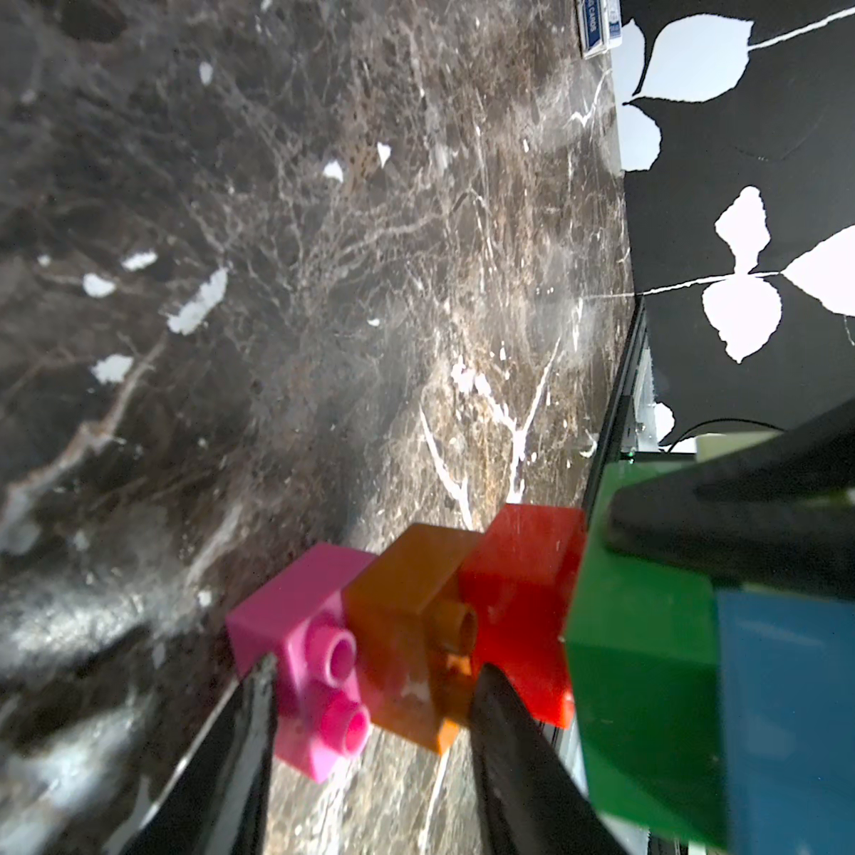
If the end effector should aim straight at the green brick at pixel 641,645, what in-plane move is needed, in millimeters? 38 to the right / 32 up
gap between jaw tips and the pink brick at pixel 290,618, in millimeters? Number only. 19
How far back from the lens is the green brick at pixel 641,645, in millimeters? Number only. 65
